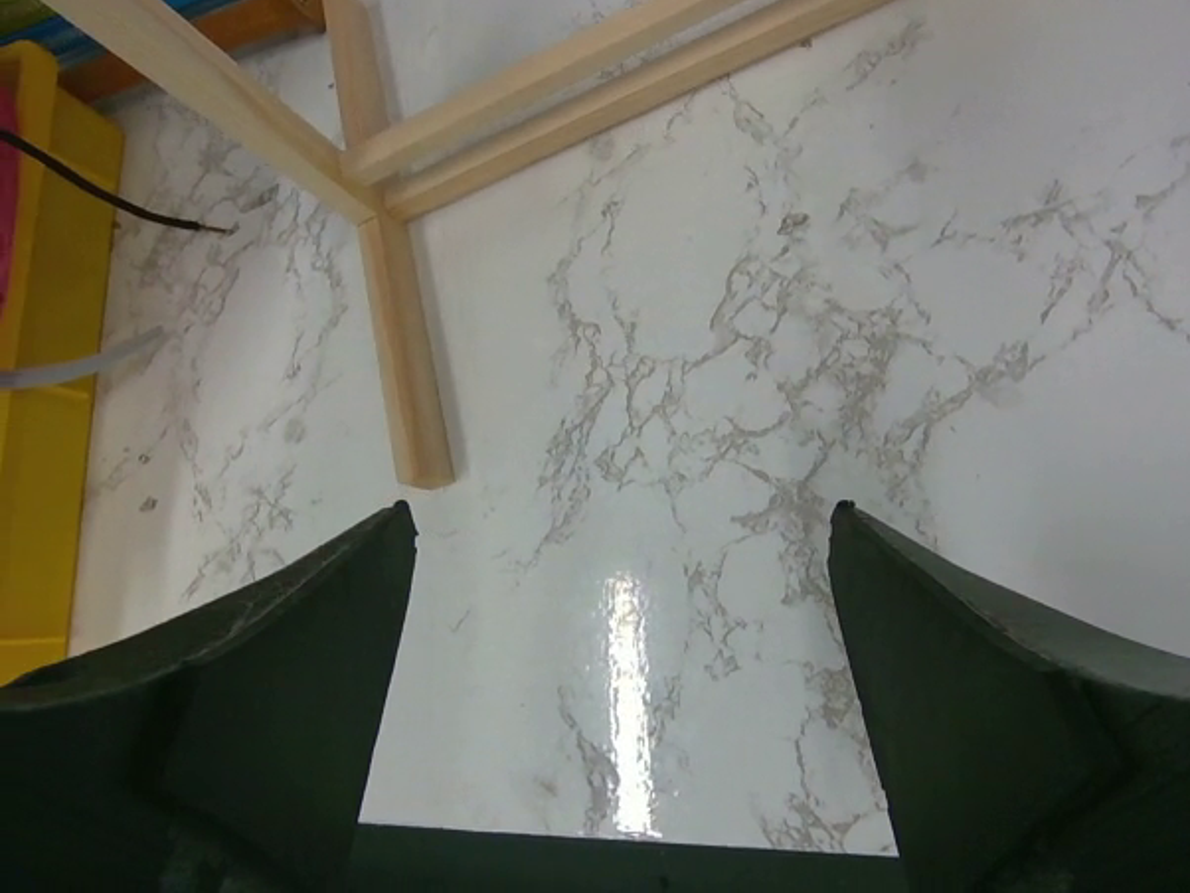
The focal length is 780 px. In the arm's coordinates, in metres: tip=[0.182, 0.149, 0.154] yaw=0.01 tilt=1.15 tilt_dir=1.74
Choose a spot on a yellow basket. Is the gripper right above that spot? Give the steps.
Yellow basket: at (50, 321)
Spot straight below the gripper: (761, 571)
Gap right in the picture ~ -0.348 m
Gap up in the picture ~ 0.133 m
Picture right, in the arm's axes = (cos(yaw), sin(yaw)) = (cos(0.01), sin(0.01)) = (1.000, 0.010)
Picture up, in the arm's axes = (-sin(yaw), cos(yaw)) = (-0.010, 1.000)
Move = gap right * picture right + gap up * picture up = -0.348 * (1.000, 0.010) + 0.133 * (-0.010, 1.000) = (-0.349, 0.130) m
Target = tip + move = (0.182, 0.149) + (-0.349, 0.130) = (-0.167, 0.279) m
Distance to move = sqrt((-0.349)**2 + 0.130**2) = 0.372 m
Lined up (within 0.02 m)? 0.372 >= 0.02, so no
